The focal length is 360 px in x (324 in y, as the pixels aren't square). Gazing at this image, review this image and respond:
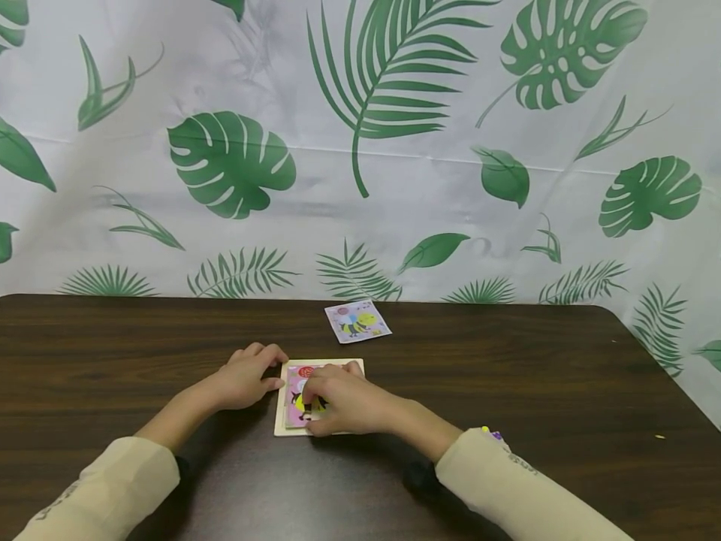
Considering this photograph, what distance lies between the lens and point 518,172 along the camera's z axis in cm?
48.1

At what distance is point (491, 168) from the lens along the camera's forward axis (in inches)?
18.72

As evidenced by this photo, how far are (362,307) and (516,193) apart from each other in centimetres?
30.3

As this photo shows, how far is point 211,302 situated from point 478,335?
435 mm

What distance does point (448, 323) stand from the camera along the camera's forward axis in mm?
599

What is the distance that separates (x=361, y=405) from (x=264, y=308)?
11.17 inches

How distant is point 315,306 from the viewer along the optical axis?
0.588 metres

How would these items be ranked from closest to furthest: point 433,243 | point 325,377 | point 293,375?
point 325,377 → point 293,375 → point 433,243

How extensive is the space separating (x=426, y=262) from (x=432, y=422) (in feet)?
0.960

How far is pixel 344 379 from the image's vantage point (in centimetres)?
38.8

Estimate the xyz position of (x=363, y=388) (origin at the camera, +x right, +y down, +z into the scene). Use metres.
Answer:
(0.004, 0.136, 0.371)

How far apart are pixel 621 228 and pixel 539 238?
145 millimetres

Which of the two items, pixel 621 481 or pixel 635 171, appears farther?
pixel 635 171

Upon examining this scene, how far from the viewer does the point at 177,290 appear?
22.16 inches

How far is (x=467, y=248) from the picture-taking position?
22.12 inches

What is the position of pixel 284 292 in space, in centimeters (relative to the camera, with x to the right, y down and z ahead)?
(-12.1, 3.8, 57.9)

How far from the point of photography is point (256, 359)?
42.6cm

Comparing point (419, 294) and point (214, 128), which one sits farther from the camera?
point (419, 294)

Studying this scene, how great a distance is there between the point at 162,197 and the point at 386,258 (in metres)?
0.317

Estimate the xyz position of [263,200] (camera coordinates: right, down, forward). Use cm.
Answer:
(-12.6, -10.1, 47.4)

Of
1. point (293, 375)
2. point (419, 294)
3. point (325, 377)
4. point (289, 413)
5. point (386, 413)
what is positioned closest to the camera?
point (386, 413)

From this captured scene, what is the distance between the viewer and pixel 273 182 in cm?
45.9
